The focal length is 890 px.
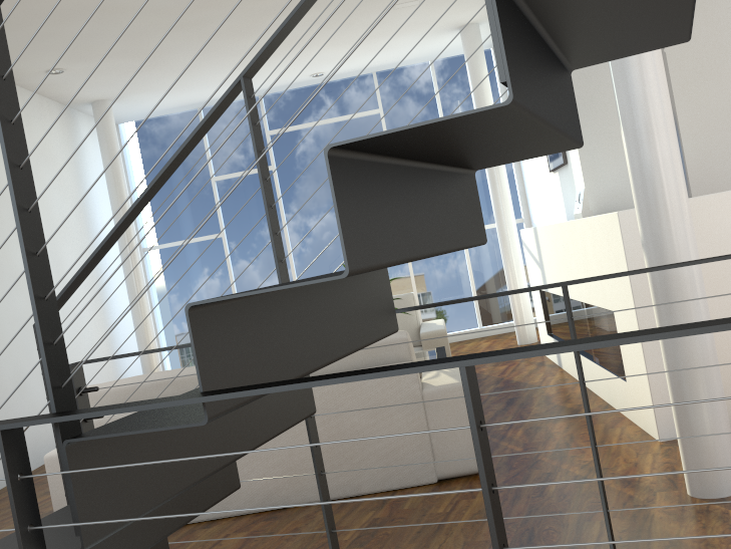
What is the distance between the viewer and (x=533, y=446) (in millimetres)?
3508

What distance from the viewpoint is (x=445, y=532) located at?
2.66 m

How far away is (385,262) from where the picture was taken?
1.28m

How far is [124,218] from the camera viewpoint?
225 centimetres

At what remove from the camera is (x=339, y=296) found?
1766mm

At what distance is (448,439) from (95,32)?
328cm

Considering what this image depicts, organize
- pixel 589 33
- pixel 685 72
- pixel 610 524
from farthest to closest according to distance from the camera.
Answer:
pixel 685 72
pixel 610 524
pixel 589 33

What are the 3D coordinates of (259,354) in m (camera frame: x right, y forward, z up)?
(-0.17, 1.40, -0.13)

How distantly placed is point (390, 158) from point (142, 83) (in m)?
5.49

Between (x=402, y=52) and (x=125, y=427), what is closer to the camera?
(x=125, y=427)

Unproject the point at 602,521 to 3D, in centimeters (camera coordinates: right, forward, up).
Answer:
(66, 251, -69)

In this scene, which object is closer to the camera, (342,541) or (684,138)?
(342,541)

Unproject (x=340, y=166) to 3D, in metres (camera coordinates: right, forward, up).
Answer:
(-0.03, 1.17, 0.14)

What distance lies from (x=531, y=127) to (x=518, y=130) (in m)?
0.02

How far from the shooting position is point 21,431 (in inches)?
51.3

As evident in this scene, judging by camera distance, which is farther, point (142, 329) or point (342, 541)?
point (142, 329)

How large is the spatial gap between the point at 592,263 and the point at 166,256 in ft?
15.8

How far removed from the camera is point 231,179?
776 cm

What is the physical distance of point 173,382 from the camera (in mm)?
3325

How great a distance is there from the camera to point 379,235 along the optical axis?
128 centimetres

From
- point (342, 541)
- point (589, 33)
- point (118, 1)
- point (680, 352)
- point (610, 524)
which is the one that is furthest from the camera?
point (118, 1)

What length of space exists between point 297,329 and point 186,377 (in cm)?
187

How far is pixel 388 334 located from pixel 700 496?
1.16 m
